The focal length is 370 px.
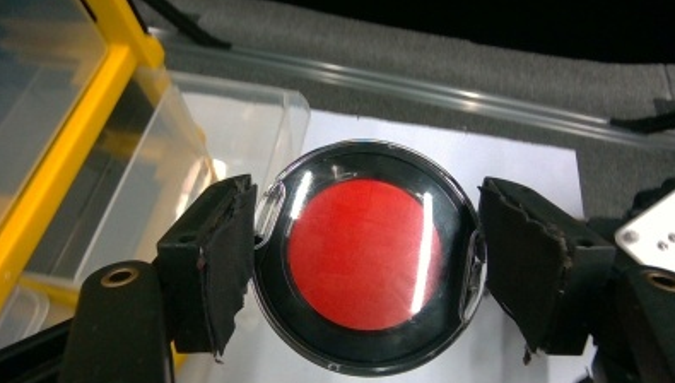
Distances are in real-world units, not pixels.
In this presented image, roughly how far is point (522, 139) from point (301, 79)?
744 mm

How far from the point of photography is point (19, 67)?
0.14 metres

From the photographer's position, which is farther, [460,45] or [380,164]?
[460,45]

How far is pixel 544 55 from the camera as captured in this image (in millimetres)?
1290

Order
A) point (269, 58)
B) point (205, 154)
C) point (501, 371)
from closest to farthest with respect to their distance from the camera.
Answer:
point (205, 154)
point (501, 371)
point (269, 58)

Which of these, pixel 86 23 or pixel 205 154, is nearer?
pixel 86 23

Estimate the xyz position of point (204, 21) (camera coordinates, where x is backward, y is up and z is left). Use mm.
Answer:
(-1363, 632, 496)

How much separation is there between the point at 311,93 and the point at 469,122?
0.52 meters

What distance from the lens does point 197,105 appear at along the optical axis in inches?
8.56

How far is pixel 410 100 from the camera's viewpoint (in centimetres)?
123.5

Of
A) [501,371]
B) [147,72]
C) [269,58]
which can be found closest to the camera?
[147,72]

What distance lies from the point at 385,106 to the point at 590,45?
0.69 metres

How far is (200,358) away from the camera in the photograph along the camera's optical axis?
12.45 inches

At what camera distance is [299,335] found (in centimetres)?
8.0

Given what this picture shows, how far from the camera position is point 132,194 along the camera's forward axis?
0.590 ft

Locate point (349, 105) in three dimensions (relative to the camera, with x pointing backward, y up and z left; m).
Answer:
(-1.219, 0.283, -0.039)

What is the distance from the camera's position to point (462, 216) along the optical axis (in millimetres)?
88

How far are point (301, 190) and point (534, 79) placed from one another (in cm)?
143.8

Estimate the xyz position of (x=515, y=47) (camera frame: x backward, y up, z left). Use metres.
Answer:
(-1.264, 0.492, -0.605)

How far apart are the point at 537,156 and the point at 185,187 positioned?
370 millimetres

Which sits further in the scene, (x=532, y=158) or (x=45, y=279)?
(x=532, y=158)

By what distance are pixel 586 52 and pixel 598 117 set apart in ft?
0.72

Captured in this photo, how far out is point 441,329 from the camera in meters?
0.08
